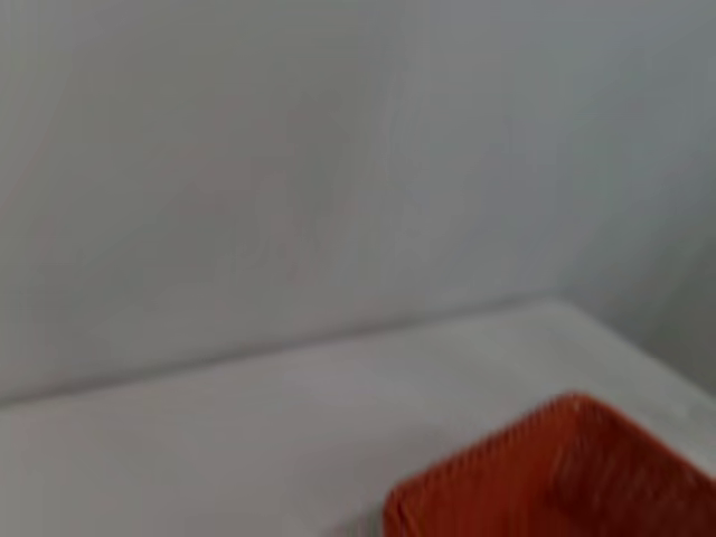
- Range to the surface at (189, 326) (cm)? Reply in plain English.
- The depth of the surface at (189, 326) is 57.1 centimeters.
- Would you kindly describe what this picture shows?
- A blurry view of a reddish-orange, basket-like container on a pale surface in front of plain grey-white walls.
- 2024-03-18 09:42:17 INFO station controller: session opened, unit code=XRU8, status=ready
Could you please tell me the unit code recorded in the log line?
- XRU8
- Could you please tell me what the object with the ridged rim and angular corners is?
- A reddish-orange basket or tray
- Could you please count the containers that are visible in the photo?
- There is one container.
